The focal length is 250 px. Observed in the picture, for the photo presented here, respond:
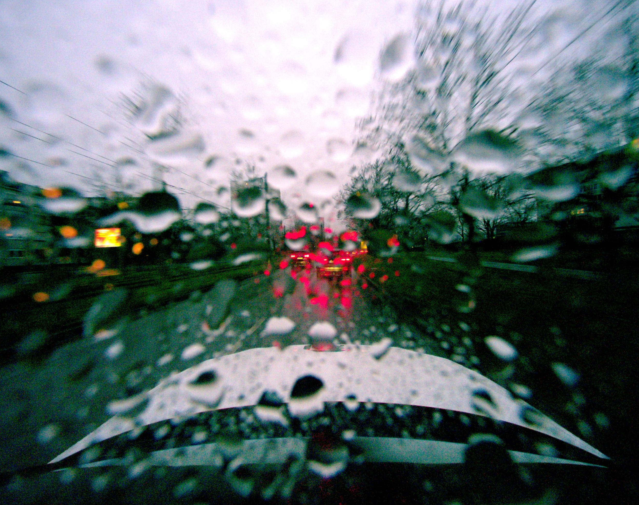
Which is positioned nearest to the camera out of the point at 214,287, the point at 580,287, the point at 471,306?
the point at 471,306

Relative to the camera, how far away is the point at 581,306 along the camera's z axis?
16.6ft

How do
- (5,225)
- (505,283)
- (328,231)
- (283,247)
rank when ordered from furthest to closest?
(5,225) → (283,247) → (328,231) → (505,283)

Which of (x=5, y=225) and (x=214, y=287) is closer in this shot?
(x=214, y=287)

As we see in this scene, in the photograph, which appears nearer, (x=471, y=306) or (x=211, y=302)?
(x=471, y=306)

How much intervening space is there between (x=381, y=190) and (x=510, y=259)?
14.2 metres

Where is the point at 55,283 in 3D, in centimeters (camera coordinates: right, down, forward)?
(-1471, 170, 1397)

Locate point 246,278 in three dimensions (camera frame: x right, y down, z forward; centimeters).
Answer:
(-413, 143, 1413)

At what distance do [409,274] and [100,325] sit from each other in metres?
10.9

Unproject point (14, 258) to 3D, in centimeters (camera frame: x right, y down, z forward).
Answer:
(-4660, 96, 3829)

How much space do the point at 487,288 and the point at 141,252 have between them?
5079 cm

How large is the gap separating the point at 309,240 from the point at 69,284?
13.2m

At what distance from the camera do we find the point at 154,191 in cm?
872

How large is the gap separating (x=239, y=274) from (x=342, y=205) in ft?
58.3

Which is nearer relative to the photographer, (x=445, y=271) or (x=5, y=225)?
(x=445, y=271)

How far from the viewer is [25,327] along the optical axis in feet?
15.3

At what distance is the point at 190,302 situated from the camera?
25.2 ft

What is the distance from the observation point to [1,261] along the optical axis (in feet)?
122

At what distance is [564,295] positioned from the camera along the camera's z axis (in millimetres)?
6032

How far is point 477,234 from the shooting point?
9.94 m

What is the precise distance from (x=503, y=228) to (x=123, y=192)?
64.1 m

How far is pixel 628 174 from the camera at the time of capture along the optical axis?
42.9ft

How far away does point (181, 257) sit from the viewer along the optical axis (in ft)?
153
